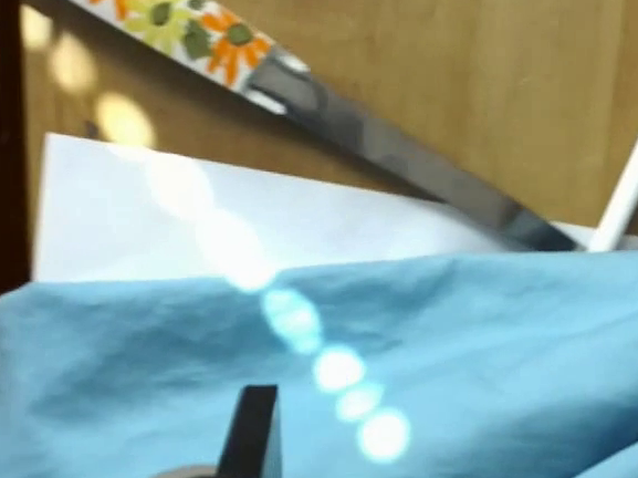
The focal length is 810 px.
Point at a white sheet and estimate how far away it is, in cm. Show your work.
Location: (302, 227)
Edges: (37, 206), (509, 249)
Apparent span = √((509 − 37)² + (249 − 206)²) = 474 px
Physical span ≈ 15.6 cm
Distance from the camera = focal length × physical span / apparent span = 810 × 15.6 / 474 = 26.7 cm
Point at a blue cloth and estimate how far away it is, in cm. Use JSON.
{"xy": [578, 339], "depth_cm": 22.7}
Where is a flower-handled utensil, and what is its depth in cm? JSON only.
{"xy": [290, 83], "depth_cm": 25.2}
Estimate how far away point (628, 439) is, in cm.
21.6
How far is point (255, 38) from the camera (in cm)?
24.4
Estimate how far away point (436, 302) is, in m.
0.26
